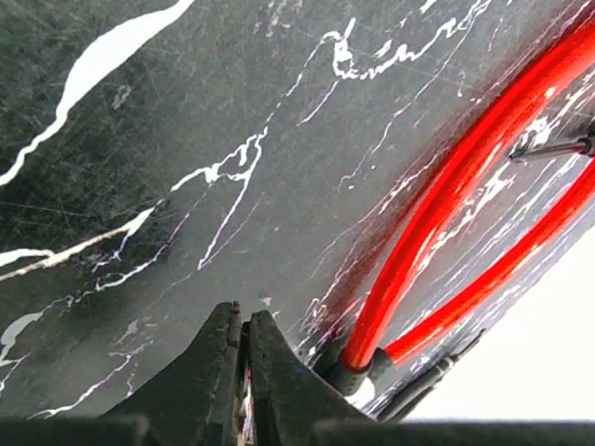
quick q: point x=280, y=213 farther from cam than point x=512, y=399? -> No.
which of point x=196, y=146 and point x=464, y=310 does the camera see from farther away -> Point x=464, y=310.
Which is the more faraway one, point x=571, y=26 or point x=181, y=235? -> Point x=571, y=26.
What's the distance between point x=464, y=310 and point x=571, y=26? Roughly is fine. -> 18 cm.
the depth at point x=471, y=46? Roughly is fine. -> 17 cm.
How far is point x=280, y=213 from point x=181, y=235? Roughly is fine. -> 3 cm.
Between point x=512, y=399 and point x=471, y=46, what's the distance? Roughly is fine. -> 66 cm.
